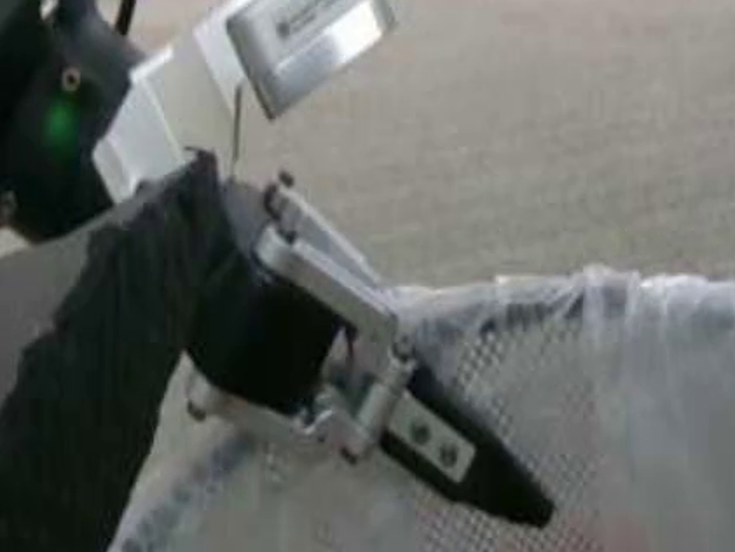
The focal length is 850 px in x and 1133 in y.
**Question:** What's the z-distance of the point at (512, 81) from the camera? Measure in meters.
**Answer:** 1.598 meters

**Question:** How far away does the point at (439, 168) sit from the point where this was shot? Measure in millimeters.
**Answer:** 1343 millimeters

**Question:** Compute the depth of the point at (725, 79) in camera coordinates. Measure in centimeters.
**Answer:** 147.0 centimeters

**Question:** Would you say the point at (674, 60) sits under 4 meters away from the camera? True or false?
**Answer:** True

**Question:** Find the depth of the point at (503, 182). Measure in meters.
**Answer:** 1.271 meters

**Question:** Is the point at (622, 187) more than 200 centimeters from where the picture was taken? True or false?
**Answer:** False

